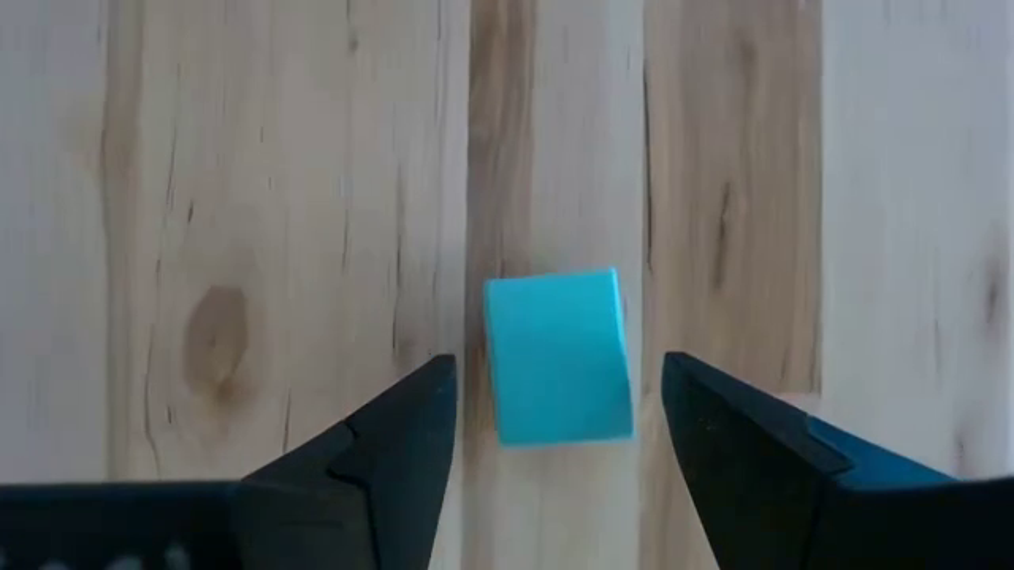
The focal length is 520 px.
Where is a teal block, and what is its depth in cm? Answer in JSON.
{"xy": [553, 355], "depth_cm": 11.4}
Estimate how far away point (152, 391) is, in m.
0.141
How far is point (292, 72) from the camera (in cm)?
13.9
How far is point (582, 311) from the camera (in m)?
0.114
